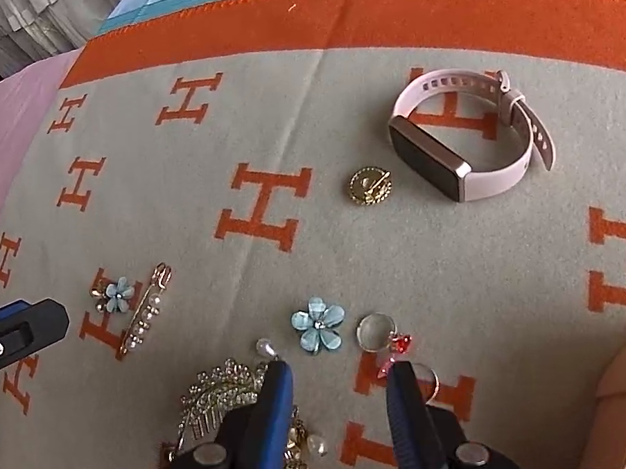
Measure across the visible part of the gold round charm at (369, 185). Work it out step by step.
True size ~ 2.0 cm
Edges: (348, 185), (392, 185)
Apparent size = 392 - 348 = 44 px
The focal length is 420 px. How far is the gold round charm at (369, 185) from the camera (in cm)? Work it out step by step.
Distance from the camera = focal length * true size / apparent size = 420 * 2.0 / 44 = 19.1 cm
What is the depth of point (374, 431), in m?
0.151
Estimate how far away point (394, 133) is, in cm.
17.2
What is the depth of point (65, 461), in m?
0.193
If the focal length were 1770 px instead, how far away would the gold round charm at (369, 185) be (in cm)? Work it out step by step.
Distance from the camera = focal length * true size / apparent size = 1770 * 2.0 / 44 = 80.5 cm
